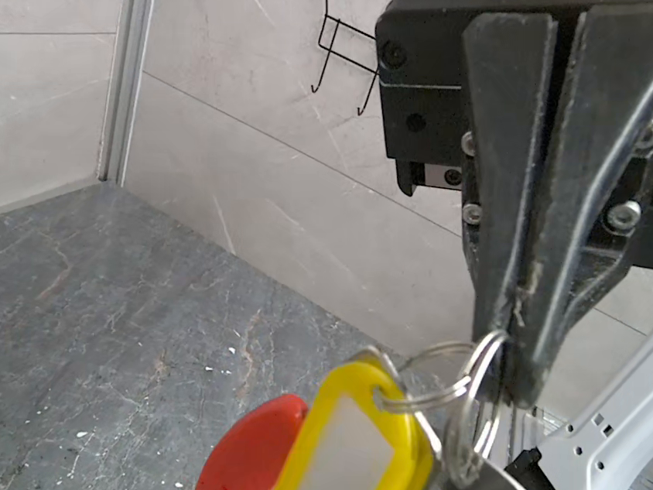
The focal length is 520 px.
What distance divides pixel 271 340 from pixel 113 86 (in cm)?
49.2

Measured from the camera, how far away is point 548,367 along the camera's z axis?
0.296ft

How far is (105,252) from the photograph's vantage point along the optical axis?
2.420 ft

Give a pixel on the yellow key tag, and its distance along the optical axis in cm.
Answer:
(340, 487), 8.9 cm

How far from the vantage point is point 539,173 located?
10.2 centimetres

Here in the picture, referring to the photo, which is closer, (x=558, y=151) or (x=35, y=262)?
(x=558, y=151)

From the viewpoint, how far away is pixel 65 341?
1.906ft

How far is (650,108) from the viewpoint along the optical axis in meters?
0.10

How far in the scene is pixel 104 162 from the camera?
92.1 cm

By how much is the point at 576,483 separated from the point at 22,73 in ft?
2.58

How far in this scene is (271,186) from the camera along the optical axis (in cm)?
85.8

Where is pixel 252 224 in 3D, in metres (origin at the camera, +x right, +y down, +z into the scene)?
(-0.127, -0.035, 0.893)

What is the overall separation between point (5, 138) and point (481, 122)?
2.577 feet

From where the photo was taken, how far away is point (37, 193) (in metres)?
0.80

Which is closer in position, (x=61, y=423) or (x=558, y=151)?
(x=558, y=151)

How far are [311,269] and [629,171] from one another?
76.5 centimetres

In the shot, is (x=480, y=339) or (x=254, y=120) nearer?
(x=480, y=339)

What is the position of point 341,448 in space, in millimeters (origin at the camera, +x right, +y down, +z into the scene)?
(3, 33, 90)
